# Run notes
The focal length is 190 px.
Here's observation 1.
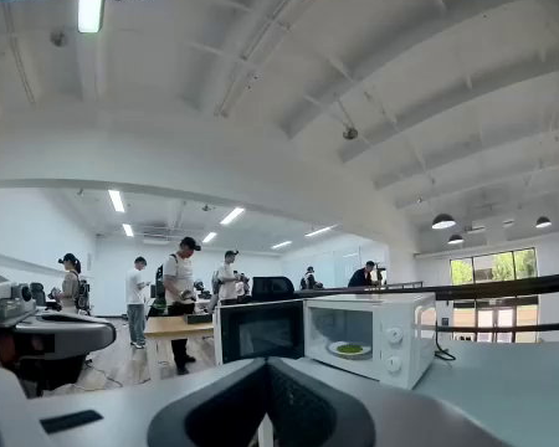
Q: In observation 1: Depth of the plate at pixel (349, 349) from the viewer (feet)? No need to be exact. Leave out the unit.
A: 2
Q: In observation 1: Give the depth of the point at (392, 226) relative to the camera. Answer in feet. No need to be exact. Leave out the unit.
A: 15
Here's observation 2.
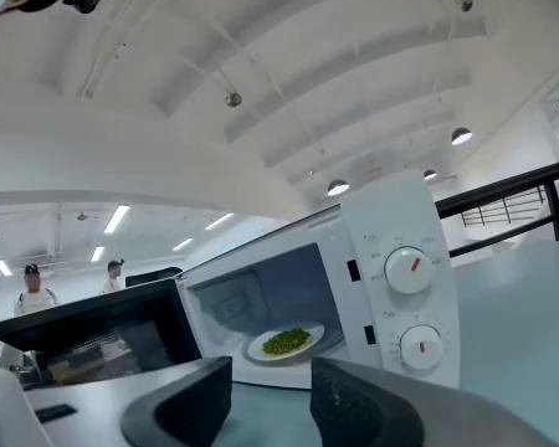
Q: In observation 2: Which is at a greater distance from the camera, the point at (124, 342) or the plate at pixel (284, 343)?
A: plate at pixel (284, 343)
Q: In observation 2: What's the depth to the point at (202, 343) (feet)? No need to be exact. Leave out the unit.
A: 1
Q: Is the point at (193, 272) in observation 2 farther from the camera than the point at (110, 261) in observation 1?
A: Nope
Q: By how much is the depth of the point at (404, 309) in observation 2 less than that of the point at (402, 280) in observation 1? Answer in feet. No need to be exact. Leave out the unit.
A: 15
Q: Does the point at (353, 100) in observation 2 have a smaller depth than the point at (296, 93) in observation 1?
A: Nope
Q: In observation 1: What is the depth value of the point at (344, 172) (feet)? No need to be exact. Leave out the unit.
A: 13
